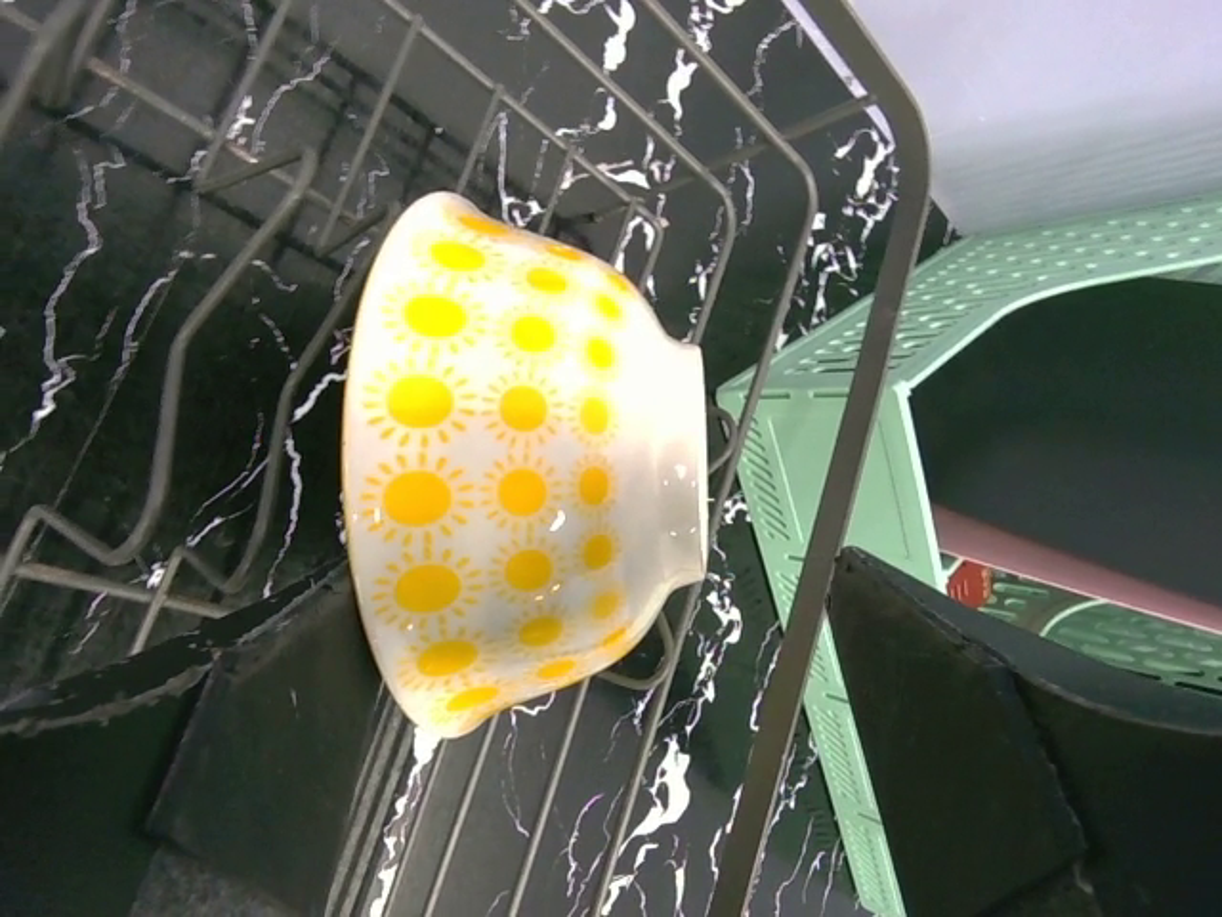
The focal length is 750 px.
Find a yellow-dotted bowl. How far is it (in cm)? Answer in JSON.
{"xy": [527, 488], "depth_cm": 12.2}
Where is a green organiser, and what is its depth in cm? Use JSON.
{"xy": [982, 277], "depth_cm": 37.1}
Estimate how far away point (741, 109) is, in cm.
32.8
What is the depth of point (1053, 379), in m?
0.351
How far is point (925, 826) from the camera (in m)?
0.104
